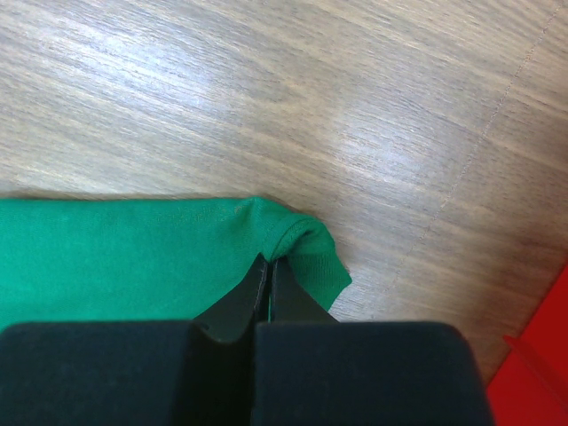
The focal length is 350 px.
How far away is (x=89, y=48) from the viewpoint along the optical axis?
13.2 cm

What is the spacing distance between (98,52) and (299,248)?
10.9cm

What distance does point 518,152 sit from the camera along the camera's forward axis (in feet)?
0.449

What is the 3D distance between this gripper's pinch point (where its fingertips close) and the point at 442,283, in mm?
77

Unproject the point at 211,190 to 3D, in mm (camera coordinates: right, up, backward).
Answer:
(-32, 10, -147)

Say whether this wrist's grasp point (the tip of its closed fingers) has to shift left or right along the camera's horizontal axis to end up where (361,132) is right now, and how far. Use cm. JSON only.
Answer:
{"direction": "right", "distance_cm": 3.6}

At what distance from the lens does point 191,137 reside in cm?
14.1

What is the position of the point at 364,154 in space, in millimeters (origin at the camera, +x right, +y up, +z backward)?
(31, 24, -140)

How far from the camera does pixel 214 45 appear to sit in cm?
13.0

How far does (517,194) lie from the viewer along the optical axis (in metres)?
0.142

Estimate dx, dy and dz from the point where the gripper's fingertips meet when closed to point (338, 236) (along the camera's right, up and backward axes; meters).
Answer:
(0.029, 0.010, -0.002)

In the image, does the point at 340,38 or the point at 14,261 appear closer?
the point at 340,38

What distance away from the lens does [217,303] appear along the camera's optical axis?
9.2cm

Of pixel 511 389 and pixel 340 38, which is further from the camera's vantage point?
pixel 511 389

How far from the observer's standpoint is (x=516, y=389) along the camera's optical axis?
0.148 meters

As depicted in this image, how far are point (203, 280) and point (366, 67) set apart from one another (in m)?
0.110

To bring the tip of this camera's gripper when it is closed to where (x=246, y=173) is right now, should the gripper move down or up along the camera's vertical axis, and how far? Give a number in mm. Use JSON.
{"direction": "up", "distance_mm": 37}

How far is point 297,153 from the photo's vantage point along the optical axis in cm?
14.1

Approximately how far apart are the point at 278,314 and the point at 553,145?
0.130m

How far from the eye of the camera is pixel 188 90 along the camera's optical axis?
0.135 metres

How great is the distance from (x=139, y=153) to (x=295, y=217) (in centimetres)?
6.9

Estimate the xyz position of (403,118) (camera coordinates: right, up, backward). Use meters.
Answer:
(0.046, 0.038, -0.135)

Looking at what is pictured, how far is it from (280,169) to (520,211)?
0.102 metres

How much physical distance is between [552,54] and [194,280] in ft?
0.544
